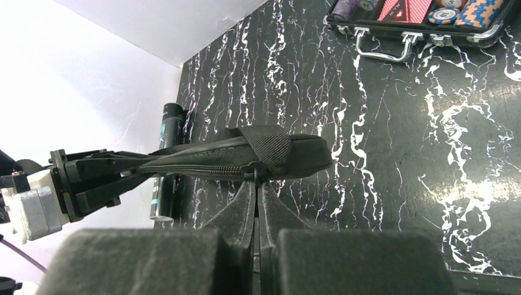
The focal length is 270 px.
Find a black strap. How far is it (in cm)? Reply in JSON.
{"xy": [268, 139], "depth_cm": 15.3}
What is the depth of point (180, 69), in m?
1.10
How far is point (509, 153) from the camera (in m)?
0.32
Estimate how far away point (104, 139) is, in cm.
87.6
